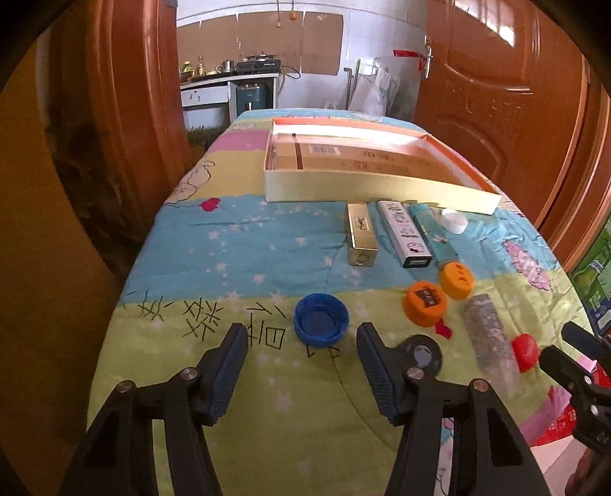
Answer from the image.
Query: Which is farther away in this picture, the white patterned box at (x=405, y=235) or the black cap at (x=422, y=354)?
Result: The white patterned box, by depth.
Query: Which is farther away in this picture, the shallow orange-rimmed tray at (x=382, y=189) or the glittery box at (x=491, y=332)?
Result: The shallow orange-rimmed tray, by depth.
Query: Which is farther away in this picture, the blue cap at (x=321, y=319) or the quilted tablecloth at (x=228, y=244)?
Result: The quilted tablecloth, by depth.
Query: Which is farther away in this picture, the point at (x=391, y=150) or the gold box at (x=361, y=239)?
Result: The point at (x=391, y=150), by depth.
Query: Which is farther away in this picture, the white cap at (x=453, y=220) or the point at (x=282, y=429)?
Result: The white cap at (x=453, y=220), by depth.
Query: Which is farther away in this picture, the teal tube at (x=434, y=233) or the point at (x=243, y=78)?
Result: The point at (x=243, y=78), by depth.
